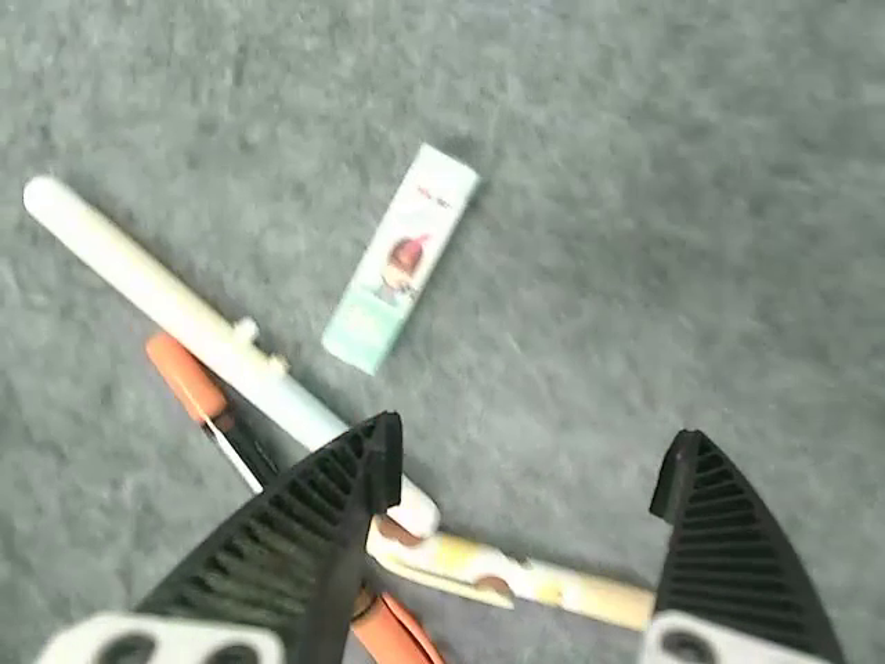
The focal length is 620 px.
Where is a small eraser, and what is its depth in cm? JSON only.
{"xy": [425, 210], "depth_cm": 17.4}
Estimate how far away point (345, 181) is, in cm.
18.0
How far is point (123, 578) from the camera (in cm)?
19.3
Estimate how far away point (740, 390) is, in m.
0.19
